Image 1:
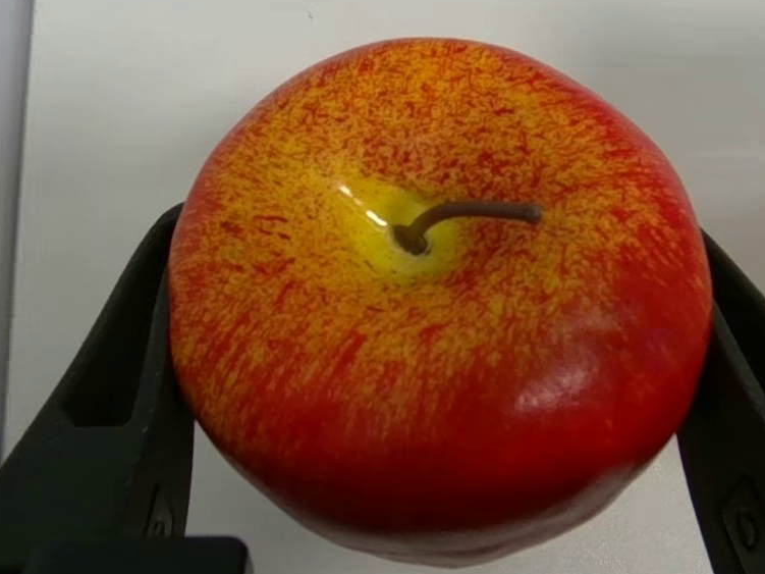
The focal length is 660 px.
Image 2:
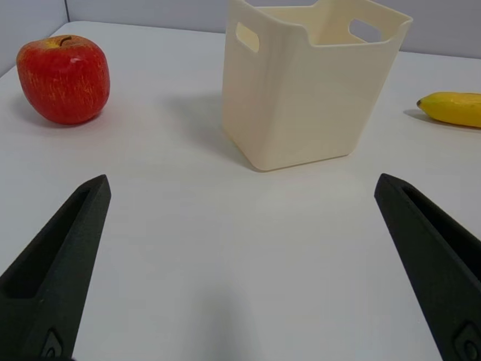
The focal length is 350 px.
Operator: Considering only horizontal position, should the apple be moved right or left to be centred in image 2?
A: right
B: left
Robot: A
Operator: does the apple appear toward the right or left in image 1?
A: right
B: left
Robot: A
